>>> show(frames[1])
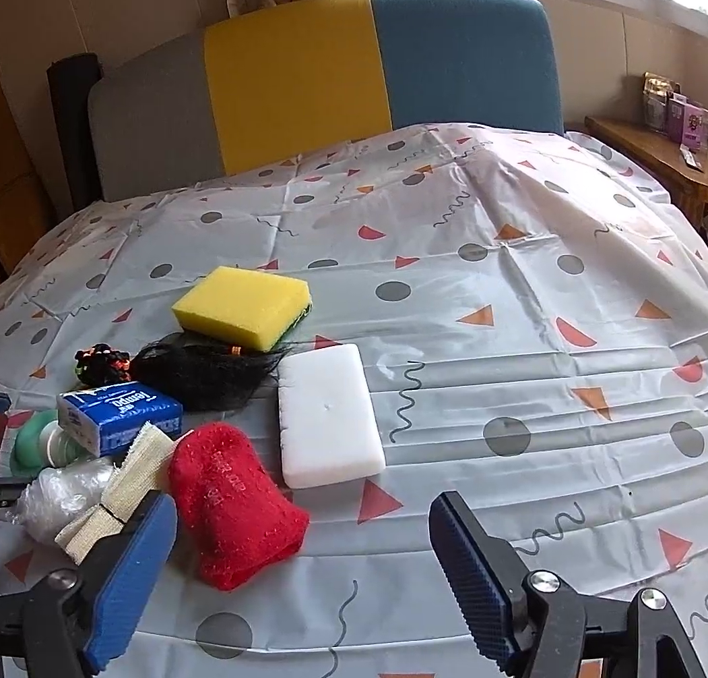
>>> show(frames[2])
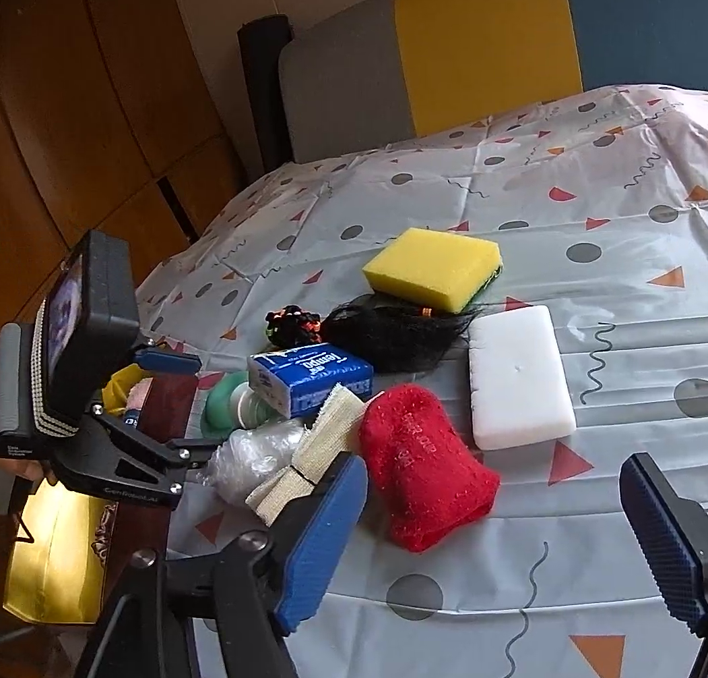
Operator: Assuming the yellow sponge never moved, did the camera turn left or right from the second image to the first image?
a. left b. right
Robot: b.
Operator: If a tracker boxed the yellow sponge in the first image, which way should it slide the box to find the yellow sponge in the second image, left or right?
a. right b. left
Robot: a.
